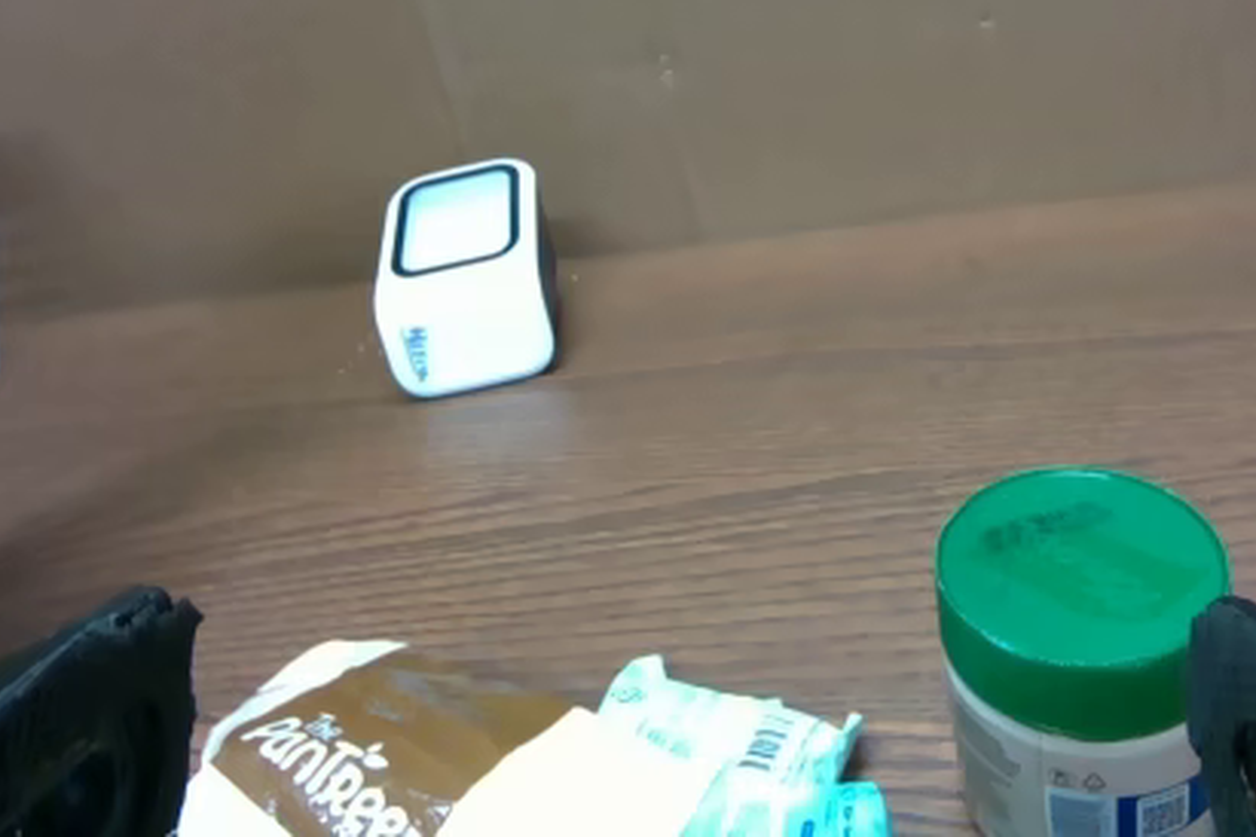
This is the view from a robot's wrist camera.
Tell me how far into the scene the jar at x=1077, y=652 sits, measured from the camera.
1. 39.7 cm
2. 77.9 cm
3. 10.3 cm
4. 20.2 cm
4. 20.2 cm
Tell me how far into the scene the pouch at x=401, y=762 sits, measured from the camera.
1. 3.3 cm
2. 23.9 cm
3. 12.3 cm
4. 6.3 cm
2. 23.9 cm
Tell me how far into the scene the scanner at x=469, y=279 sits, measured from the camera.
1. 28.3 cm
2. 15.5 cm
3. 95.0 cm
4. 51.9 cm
4. 51.9 cm
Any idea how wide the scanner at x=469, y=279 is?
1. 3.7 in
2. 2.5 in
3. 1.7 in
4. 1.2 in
1. 3.7 in
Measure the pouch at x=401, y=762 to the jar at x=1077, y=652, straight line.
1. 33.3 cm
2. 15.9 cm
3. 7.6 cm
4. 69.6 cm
2. 15.9 cm
